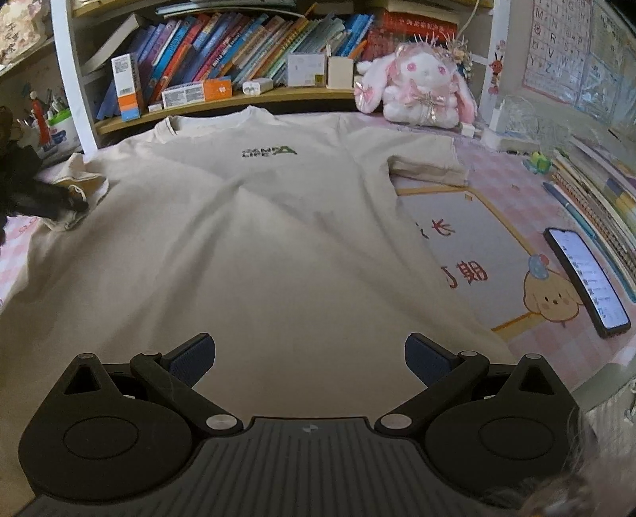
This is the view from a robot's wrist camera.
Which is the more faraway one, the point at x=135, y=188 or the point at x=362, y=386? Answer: the point at x=135, y=188
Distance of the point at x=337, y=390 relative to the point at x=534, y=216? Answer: approx. 347mm
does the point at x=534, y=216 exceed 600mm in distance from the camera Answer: no
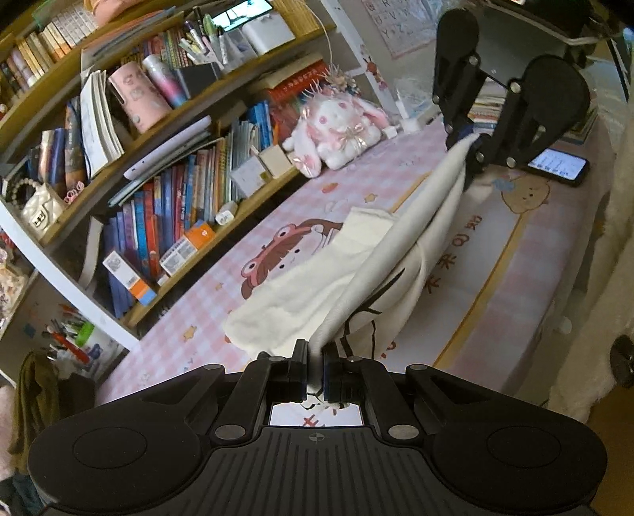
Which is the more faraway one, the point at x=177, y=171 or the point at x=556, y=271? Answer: the point at x=177, y=171
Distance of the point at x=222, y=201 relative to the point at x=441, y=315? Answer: approx. 586mm
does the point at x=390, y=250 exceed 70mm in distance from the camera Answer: yes
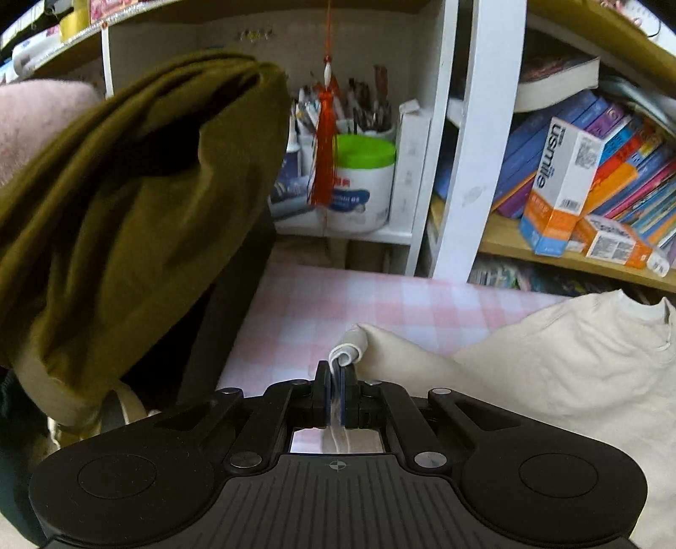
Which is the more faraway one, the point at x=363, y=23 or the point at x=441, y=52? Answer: the point at x=363, y=23
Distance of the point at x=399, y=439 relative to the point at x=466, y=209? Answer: approx. 242mm
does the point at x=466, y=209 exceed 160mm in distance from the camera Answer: yes
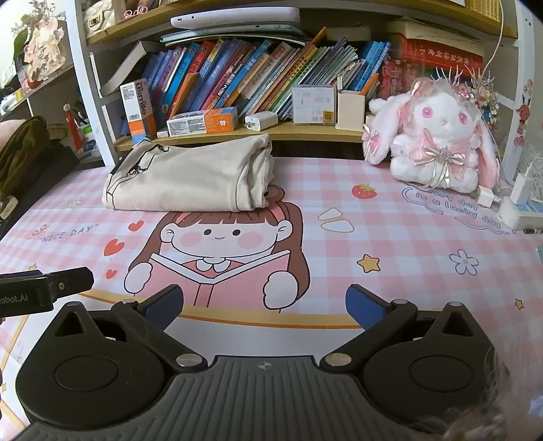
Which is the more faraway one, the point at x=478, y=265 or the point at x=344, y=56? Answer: the point at x=344, y=56
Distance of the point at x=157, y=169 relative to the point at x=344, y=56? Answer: approx. 394mm
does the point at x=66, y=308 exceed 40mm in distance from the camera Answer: yes
